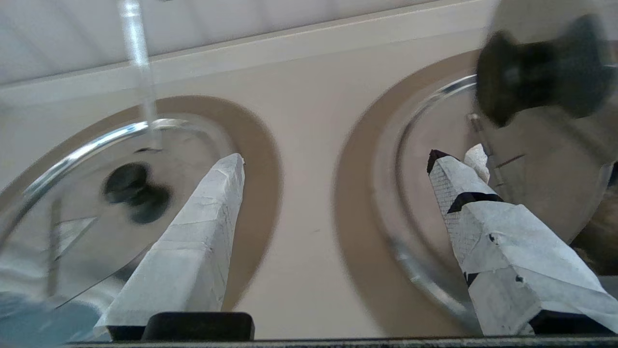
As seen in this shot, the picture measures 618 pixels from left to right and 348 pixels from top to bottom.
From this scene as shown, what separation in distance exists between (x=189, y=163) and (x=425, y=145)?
0.216 metres

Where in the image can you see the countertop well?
(362,203)

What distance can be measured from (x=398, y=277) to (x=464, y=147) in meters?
0.120

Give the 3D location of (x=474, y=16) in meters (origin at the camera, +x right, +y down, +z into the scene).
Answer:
(0.165, -0.160, 0.312)

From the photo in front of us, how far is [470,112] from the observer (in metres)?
0.261

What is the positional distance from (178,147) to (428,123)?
240mm

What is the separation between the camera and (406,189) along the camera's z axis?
222 mm

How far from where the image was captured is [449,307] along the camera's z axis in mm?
167

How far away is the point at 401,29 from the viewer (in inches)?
12.94

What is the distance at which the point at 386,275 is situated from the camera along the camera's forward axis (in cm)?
18.8

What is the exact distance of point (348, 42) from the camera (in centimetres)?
34.5

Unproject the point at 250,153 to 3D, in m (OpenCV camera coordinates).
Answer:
(-0.055, -0.019, 0.283)

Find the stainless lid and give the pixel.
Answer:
(536, 159)

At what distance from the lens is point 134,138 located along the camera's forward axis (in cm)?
34.0

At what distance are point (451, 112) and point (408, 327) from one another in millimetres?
174

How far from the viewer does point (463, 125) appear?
25.4 centimetres
